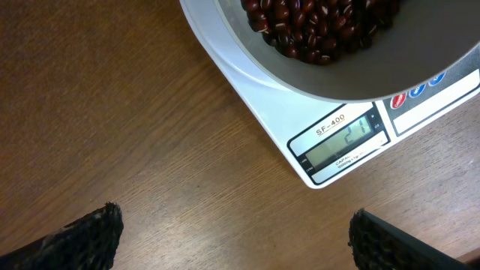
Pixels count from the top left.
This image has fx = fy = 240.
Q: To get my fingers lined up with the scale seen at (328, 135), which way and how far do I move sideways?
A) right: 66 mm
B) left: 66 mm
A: A
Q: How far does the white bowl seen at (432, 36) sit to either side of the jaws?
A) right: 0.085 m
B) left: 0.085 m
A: A
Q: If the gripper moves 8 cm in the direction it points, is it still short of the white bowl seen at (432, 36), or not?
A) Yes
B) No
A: B
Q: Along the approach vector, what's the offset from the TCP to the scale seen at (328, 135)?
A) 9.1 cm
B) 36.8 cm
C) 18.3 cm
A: A
